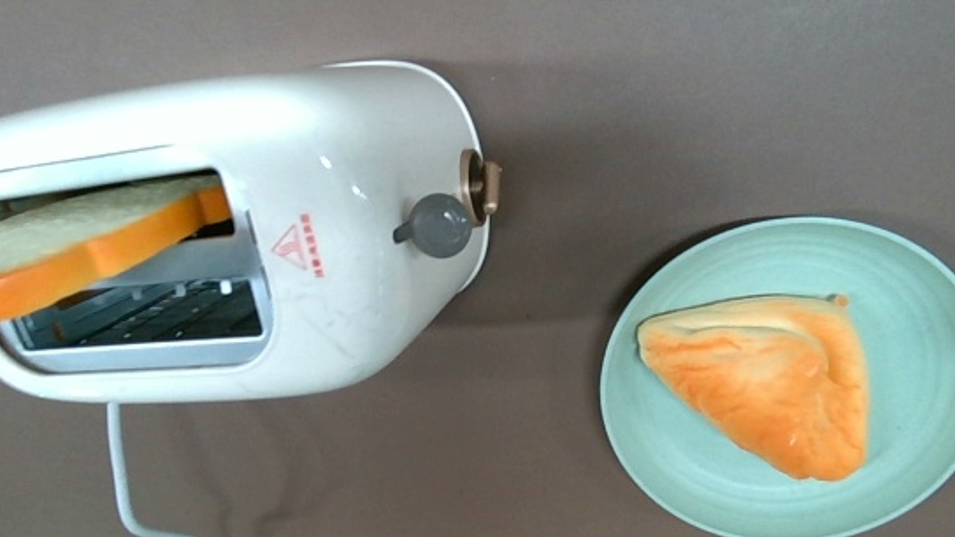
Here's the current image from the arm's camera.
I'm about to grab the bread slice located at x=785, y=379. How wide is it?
The span of the bread slice located at x=785, y=379 from edge to edge is 10.1 centimetres.
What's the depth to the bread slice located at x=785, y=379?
The estimated depth of the bread slice located at x=785, y=379 from the camera is 34.1 centimetres.
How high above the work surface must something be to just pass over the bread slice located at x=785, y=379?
Measured up from the work surface, the highest point of the bread slice located at x=785, y=379 is at 4.8 centimetres.
